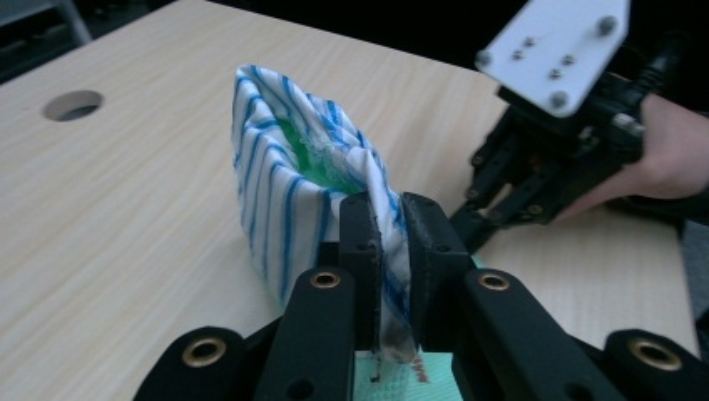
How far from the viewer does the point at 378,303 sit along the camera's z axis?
80 millimetres

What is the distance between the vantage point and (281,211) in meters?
0.144

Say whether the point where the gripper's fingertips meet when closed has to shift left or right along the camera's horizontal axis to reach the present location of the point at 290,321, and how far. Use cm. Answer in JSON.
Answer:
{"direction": "left", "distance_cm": 2.0}

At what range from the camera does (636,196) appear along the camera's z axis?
0.846 feet

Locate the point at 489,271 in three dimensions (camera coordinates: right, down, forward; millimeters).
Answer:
(28, 15, 75)

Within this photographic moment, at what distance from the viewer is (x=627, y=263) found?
25.5cm

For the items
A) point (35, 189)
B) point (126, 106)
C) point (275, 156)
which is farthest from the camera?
point (126, 106)

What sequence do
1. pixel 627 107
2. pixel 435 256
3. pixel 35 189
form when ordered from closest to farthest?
pixel 435 256 → pixel 627 107 → pixel 35 189

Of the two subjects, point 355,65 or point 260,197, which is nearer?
point 260,197

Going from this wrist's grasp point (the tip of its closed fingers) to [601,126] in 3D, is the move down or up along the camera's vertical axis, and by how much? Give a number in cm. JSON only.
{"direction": "up", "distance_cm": 4.5}

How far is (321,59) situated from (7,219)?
1.028ft

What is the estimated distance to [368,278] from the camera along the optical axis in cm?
7.8

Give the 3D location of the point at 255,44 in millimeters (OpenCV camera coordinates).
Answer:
(-117, -184, 425)

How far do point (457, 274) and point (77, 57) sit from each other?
0.477m

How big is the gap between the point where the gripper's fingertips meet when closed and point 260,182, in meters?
0.065

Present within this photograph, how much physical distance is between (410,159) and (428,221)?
0.230 meters

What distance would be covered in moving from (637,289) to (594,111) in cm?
14.4

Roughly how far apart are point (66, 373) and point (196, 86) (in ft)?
0.891

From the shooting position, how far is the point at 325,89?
0.375 meters

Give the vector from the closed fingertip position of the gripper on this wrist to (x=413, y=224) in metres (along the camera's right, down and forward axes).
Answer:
(0.005, -0.002, -0.024)

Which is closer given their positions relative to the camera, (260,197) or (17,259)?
(260,197)

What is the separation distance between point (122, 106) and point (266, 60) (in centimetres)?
15.2

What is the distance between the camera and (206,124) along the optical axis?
0.328m

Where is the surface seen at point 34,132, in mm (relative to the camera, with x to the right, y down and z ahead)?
(-274, -58, 308)

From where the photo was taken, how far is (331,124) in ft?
0.445

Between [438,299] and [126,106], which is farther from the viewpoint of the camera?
[126,106]

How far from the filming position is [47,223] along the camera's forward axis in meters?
0.250
